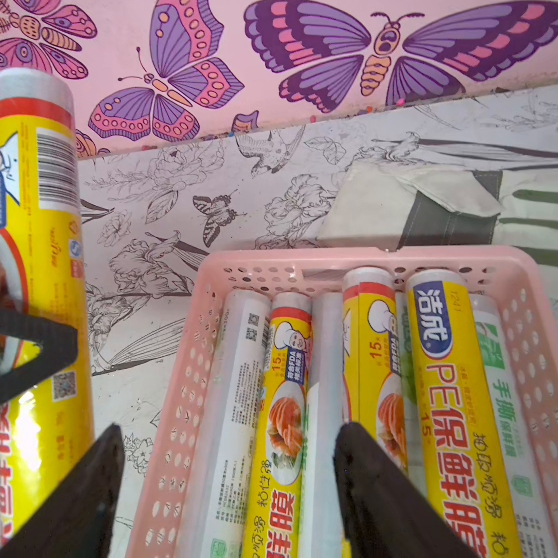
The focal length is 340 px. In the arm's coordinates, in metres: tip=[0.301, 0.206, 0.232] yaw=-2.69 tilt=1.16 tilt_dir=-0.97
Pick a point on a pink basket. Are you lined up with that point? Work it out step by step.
Pink basket: at (358, 258)
Spot straight below the gripper: (314, 500)
Offset right in the image ~ 0.061 m
Offset up in the image ~ 0.148 m
Image right, in the arm's axes = (cos(yaw), sin(yaw)) = (cos(-2.69), sin(-2.69)) = (-0.900, -0.436)
Image up, in the arm's axes = (-sin(yaw), cos(yaw)) = (0.436, -0.900)
Move = offset right * image right + offset up * image up = 0.061 * (-0.900, -0.436) + 0.148 * (0.436, -0.900) = (0.010, -0.160) m
Goal = tip + move = (0.301, 0.206) + (0.010, -0.160) = (0.311, 0.046) m
Distance to move = sqrt(0.010**2 + (-0.160)**2) = 0.160 m
Lined up (within 0.02 m)? 0.160 >= 0.02, so no
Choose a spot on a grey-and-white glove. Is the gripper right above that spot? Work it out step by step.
Grey-and-white glove: at (487, 211)
Spot straight below the gripper: (314, 500)
Offset right in the image ~ 0.196 m
Offset up in the image ~ 0.218 m
Image right, in the arm's axes = (cos(yaw), sin(yaw)) = (cos(-2.69), sin(-2.69)) = (-0.900, -0.436)
Image up, in the arm's axes = (-sin(yaw), cos(yaw)) = (0.436, -0.900)
Move = offset right * image right + offset up * image up = 0.196 * (-0.900, -0.436) + 0.218 * (0.436, -0.900) = (-0.081, -0.282) m
Goal = tip + move = (0.301, 0.206) + (-0.081, -0.282) = (0.220, -0.076) m
Distance to move = sqrt((-0.081)**2 + (-0.282)**2) = 0.293 m
Lined up (within 0.02 m)? 0.293 >= 0.02, so no
